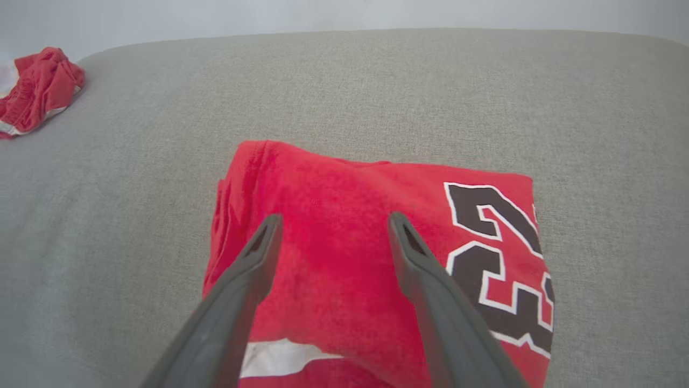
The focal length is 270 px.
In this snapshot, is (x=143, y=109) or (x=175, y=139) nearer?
(x=175, y=139)

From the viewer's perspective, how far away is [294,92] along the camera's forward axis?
28.5 cm

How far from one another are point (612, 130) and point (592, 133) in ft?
0.066

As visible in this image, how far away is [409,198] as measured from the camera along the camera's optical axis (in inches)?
6.34

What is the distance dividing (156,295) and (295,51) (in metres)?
0.323

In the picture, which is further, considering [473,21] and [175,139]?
[473,21]

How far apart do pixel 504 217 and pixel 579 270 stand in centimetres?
6.5

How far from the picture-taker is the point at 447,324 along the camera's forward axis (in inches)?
2.60

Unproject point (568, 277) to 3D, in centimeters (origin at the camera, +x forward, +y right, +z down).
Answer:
(16.3, 14.2, 4.1)

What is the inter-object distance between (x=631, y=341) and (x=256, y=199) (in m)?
0.240

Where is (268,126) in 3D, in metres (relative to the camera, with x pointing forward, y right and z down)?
(0.260, -0.076, -0.086)

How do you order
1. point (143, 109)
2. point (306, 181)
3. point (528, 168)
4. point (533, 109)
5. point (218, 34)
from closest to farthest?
point (306, 181) → point (528, 168) → point (533, 109) → point (143, 109) → point (218, 34)

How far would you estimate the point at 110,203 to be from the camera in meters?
0.241

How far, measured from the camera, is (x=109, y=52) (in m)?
0.450

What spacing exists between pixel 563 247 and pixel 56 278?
40.8 centimetres

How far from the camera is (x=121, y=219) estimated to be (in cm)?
23.1

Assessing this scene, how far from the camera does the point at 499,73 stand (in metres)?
0.272

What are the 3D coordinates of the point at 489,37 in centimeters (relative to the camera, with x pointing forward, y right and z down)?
(32.5, 18.2, -22.2)

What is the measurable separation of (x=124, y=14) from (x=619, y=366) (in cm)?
97.7

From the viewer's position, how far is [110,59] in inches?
16.62

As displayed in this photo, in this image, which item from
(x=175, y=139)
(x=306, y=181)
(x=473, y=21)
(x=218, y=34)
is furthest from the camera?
(x=218, y=34)

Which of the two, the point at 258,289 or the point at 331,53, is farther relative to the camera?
the point at 331,53

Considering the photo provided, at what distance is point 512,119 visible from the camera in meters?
0.231
